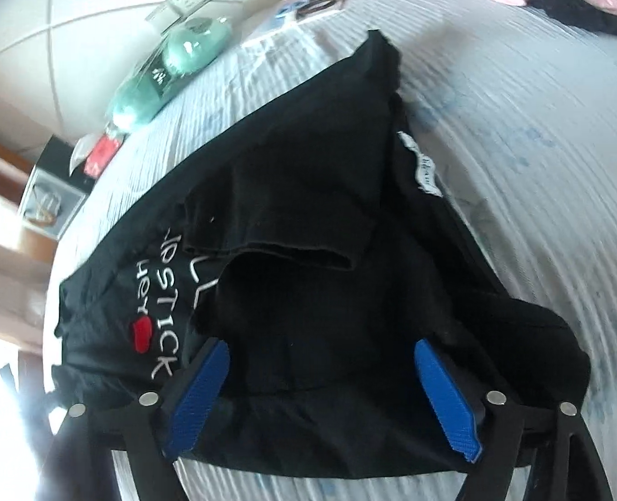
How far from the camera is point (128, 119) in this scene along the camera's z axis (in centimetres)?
37.0

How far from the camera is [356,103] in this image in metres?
0.147

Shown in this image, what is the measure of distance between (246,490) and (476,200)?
8.25 inches

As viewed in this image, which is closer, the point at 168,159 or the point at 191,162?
the point at 191,162

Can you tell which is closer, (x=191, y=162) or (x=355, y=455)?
(x=355, y=455)

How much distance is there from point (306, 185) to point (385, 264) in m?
0.057

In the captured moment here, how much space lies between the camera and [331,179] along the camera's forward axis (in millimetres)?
138

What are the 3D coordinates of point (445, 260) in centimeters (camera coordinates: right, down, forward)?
(5.9, 0.4, 11.0)

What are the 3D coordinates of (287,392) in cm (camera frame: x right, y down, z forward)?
(-1.0, 6.6, 12.0)

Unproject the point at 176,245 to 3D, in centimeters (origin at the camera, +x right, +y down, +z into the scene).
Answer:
(-10.7, -0.5, 20.8)

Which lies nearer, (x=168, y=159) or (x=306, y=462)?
(x=306, y=462)

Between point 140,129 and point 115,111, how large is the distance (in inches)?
3.07

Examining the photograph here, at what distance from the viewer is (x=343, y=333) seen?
0.381 feet

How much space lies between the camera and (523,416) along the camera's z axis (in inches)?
1.93

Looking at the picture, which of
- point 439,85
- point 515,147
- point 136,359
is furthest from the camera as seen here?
point 136,359

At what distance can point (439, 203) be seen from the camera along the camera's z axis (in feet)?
0.374

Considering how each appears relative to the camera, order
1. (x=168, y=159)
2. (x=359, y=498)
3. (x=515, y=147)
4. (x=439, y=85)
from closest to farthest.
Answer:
(x=359, y=498)
(x=515, y=147)
(x=439, y=85)
(x=168, y=159)

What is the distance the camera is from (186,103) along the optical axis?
13.88 inches

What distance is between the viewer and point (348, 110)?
147 millimetres

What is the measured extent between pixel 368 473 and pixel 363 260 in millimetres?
97

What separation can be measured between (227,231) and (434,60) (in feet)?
0.656

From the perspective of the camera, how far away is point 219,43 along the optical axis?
34.6 centimetres

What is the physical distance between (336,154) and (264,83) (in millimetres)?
184
